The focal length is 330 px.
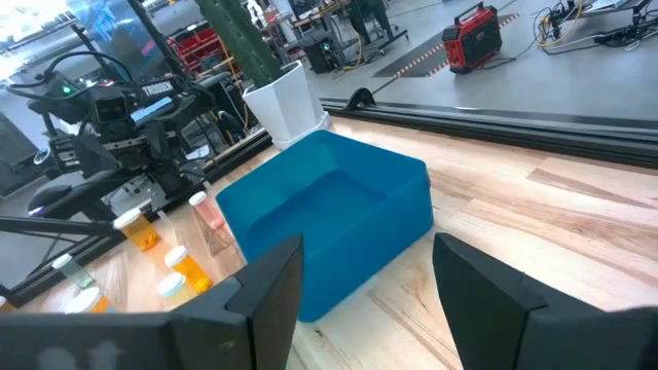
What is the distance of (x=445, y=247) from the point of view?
0.307 feet

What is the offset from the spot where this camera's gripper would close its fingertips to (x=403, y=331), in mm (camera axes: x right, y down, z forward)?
(44, 91, 150)

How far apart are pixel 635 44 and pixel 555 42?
0.701 m

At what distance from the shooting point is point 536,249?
0.881ft

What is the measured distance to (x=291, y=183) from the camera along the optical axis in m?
0.517

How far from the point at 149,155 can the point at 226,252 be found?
0.896 ft

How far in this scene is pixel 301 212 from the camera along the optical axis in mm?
473

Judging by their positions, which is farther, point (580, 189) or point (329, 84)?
point (329, 84)

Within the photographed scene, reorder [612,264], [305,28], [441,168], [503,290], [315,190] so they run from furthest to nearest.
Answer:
[305,28] > [315,190] > [441,168] > [612,264] > [503,290]

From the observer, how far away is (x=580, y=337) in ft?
0.157

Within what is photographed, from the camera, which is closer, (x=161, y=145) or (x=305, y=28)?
(x=161, y=145)

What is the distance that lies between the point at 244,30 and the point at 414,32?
5.406 meters

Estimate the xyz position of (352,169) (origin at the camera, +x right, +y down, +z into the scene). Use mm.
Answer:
(26, -30, 478)

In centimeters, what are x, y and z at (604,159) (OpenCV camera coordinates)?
(25.7, -2.9, 31.4)

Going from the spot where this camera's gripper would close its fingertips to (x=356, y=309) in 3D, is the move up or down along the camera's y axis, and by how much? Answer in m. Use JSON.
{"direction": "down", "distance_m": 0.088}

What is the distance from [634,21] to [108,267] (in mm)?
3791

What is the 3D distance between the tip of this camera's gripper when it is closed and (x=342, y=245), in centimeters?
17.5

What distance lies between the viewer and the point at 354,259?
0.972 ft

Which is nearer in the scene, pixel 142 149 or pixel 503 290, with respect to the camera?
pixel 503 290

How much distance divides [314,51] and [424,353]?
606.8 centimetres

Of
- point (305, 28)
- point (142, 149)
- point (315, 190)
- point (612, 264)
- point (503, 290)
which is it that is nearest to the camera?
point (503, 290)

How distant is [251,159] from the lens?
779mm

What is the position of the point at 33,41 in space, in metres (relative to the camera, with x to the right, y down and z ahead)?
(-2.701, -1.336, 2.986)

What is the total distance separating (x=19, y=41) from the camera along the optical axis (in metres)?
2.934

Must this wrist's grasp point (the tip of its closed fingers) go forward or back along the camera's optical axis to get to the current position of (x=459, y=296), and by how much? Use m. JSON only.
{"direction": "back", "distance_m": 0.024}

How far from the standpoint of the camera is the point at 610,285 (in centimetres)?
22.3

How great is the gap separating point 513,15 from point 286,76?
4.691 m
